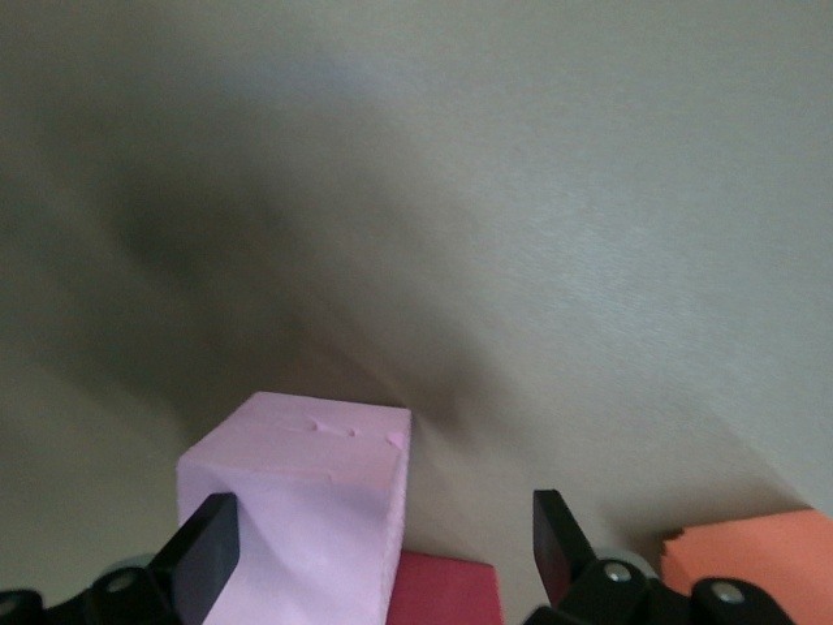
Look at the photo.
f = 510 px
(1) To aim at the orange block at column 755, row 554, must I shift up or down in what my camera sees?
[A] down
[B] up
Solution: [A]
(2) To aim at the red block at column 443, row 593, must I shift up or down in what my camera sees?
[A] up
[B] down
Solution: [B]
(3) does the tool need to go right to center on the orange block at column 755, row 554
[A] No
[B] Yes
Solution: [B]
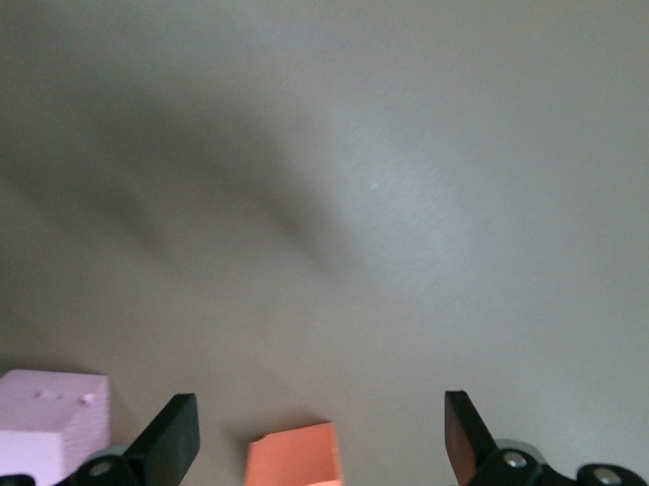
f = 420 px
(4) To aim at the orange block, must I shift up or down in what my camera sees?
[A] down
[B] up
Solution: [A]
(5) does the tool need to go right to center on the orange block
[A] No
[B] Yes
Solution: [A]
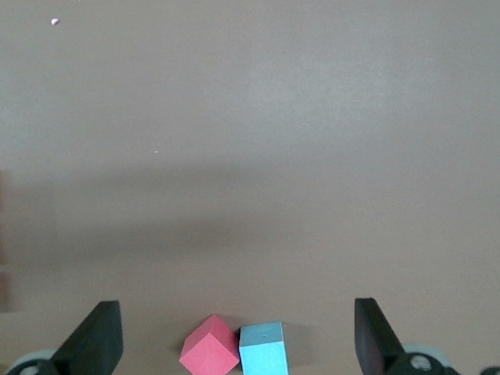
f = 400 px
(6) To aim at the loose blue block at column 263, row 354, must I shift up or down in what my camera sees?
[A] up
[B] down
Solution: [B]
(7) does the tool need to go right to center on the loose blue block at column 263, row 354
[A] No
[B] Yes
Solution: [B]
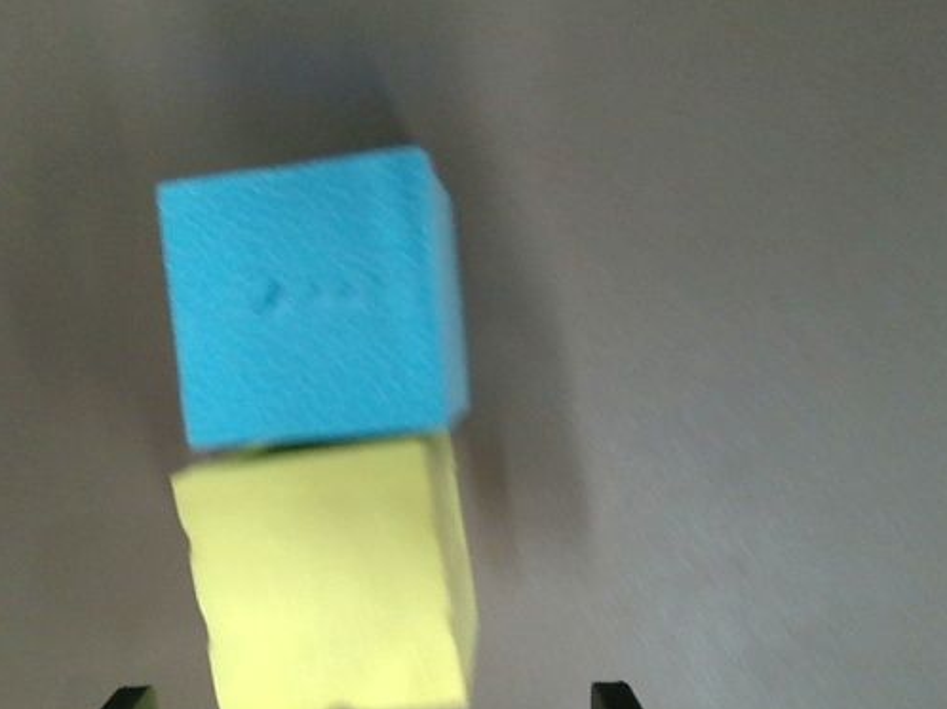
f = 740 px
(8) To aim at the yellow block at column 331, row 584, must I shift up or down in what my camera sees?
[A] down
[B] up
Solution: [B]
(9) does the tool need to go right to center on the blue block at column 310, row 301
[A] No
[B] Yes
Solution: [A]
